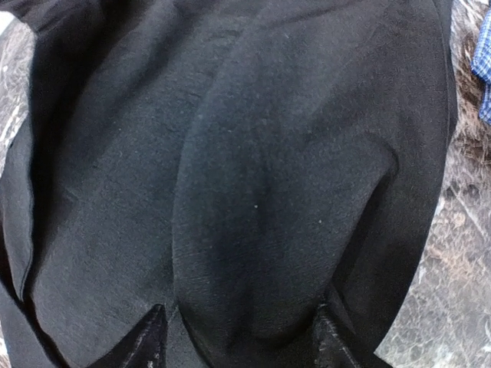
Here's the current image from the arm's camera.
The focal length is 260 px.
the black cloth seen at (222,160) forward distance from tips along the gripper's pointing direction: 27 mm
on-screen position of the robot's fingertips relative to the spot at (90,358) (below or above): above
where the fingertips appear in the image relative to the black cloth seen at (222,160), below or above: below
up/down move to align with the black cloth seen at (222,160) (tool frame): up 54 mm
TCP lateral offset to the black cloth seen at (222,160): left 6 mm
